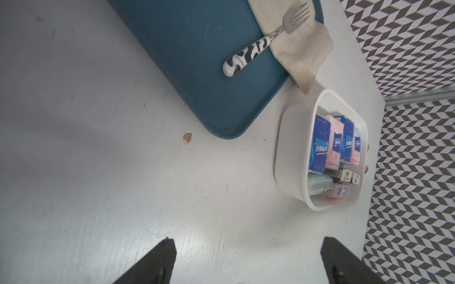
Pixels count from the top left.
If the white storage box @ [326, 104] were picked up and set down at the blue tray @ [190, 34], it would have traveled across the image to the left.
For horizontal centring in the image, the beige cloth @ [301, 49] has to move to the left.
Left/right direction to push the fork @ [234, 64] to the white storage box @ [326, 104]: right.
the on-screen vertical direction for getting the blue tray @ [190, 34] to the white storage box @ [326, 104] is down
